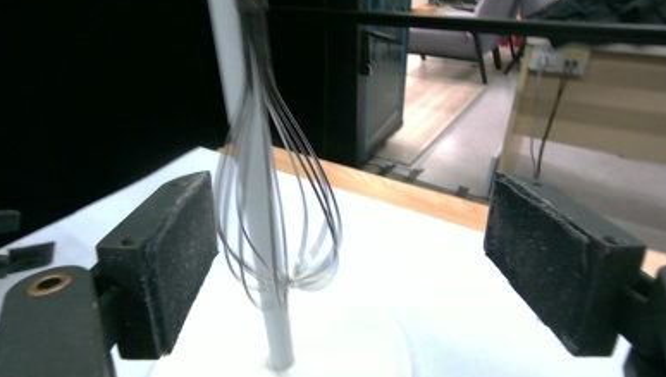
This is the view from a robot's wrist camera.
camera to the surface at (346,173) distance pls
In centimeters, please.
~61 centimeters.
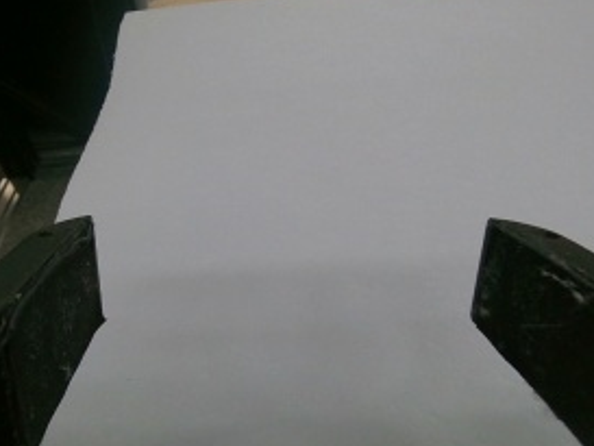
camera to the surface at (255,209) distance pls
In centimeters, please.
~19 centimeters.
